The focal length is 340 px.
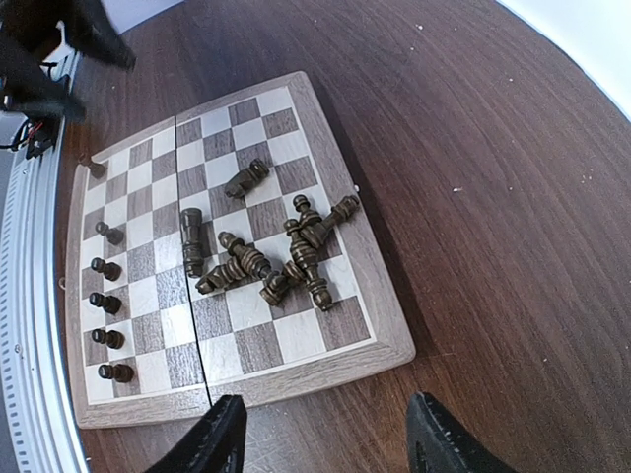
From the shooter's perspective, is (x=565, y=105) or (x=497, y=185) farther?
(x=565, y=105)

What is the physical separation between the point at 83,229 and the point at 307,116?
0.815 feet

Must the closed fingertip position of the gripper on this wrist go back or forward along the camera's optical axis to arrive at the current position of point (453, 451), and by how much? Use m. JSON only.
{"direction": "back", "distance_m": 0.033}

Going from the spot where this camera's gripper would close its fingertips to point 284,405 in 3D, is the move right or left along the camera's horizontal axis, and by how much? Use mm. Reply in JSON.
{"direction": "left", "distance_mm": 28}

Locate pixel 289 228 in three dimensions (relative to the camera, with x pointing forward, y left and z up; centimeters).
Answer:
(23.2, 2.2, 0.4)

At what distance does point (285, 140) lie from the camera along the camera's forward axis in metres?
0.282

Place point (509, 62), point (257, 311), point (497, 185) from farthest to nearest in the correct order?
point (509, 62), point (497, 185), point (257, 311)

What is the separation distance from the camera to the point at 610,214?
23.9 centimetres

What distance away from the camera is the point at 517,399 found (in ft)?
0.645

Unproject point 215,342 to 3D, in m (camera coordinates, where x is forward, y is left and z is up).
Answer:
(0.220, 0.074, -0.076)

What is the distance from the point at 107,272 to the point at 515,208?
0.351 meters

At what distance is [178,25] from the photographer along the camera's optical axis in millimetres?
456

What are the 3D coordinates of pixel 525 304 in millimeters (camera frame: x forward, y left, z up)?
(223, -159, -55)

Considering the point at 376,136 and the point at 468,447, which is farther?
the point at 376,136

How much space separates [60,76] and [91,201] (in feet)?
1.462

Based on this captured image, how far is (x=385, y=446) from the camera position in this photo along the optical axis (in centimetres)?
19.9

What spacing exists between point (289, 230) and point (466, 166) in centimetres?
17.0

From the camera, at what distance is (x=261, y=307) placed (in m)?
0.226

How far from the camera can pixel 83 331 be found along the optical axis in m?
0.235

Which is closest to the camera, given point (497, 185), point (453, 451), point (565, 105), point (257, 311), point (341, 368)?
point (453, 451)

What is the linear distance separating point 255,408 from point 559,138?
1.243 ft

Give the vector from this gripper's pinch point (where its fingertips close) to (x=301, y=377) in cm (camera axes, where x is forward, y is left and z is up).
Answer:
(11.2, 1.4, -3.9)

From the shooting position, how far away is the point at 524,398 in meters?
0.196

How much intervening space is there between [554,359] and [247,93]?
1.204 feet

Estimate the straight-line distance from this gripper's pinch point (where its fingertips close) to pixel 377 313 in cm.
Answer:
12.8

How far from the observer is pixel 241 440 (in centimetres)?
8.3

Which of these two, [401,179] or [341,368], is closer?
[341,368]
